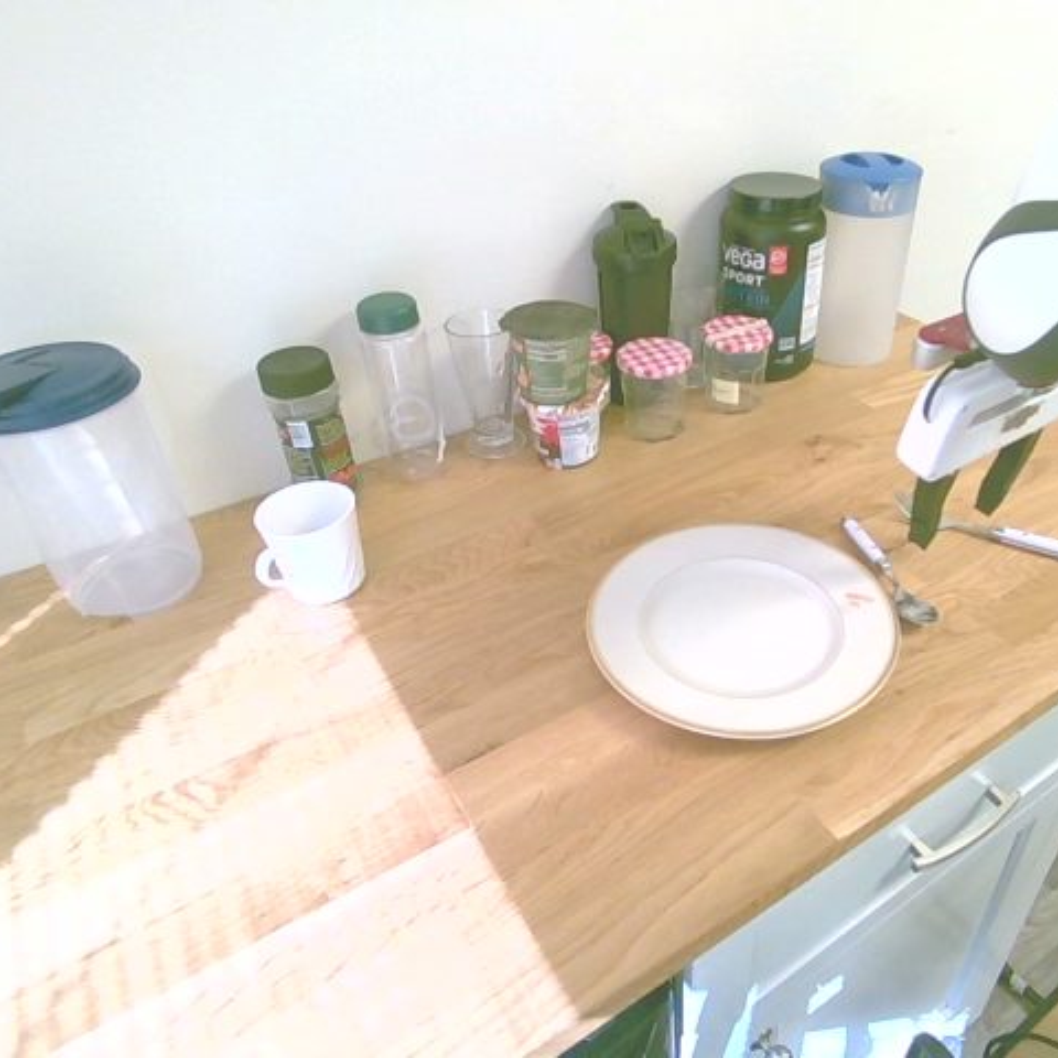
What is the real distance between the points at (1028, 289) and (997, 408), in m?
0.193
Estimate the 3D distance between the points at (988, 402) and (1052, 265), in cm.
18.3
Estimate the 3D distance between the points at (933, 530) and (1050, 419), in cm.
12.6
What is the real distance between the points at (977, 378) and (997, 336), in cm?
13.0
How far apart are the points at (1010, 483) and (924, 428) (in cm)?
17.5
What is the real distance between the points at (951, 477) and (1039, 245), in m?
0.244
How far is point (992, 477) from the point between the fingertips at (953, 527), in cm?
5.5
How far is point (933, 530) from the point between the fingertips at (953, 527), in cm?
5.7
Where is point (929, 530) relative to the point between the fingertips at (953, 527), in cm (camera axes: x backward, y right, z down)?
4.7, -3.6, 0.2
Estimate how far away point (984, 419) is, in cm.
63.1
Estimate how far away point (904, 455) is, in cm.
63.4
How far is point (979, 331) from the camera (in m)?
0.496
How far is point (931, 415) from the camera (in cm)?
60.6
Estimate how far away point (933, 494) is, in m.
0.680
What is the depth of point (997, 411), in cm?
64.0
